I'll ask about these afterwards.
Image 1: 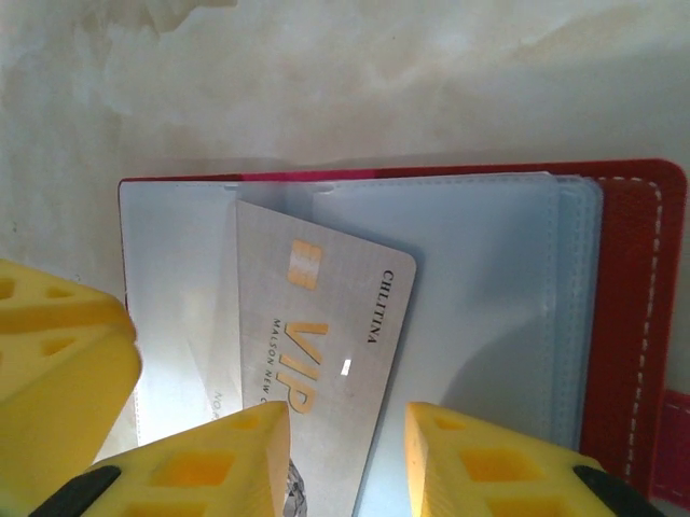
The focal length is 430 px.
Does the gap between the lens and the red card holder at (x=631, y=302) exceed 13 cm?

No.

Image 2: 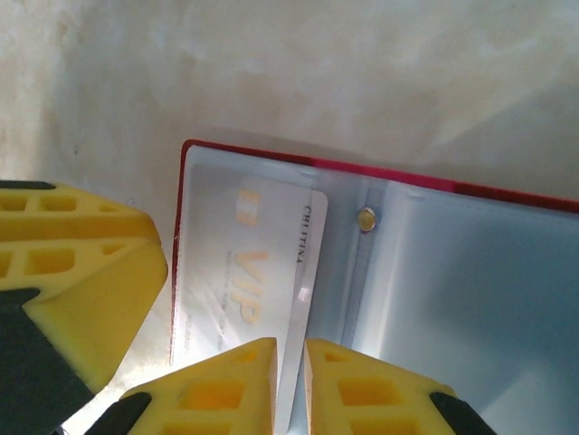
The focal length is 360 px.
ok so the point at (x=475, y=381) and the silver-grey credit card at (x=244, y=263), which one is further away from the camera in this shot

As for the point at (x=475, y=381) and the silver-grey credit card at (x=244, y=263), the farther away is the silver-grey credit card at (x=244, y=263).

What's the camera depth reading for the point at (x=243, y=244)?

The camera's distance to the point at (x=243, y=244) comes out to 13.6 cm.

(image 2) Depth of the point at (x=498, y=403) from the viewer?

The range from the camera to the point at (x=498, y=403) is 9.1 cm.

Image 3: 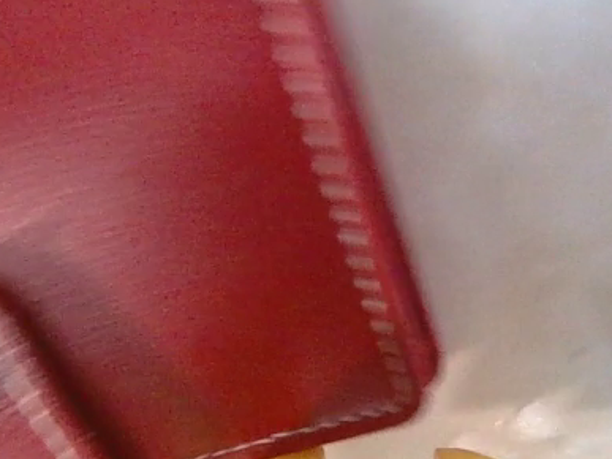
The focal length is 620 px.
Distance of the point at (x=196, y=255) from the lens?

From the look of it, the point at (x=196, y=255) is 8.2 cm from the camera.

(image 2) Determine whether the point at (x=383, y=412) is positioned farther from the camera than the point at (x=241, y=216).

No.

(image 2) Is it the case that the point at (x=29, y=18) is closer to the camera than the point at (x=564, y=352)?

No.

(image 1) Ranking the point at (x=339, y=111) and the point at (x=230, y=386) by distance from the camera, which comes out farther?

In terms of distance to the camera, between the point at (x=339, y=111) and the point at (x=230, y=386) the larger belongs to the point at (x=230, y=386).

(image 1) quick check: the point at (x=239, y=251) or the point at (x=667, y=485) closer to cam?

Between the point at (x=239, y=251) and the point at (x=667, y=485), the one that comes first in depth is the point at (x=667, y=485).

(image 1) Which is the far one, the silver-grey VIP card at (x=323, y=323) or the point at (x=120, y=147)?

Comparing the silver-grey VIP card at (x=323, y=323) with the point at (x=120, y=147), the object at greater depth is the point at (x=120, y=147).

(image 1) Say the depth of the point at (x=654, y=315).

From the lens, the point at (x=654, y=315) is about 7.5 cm away.

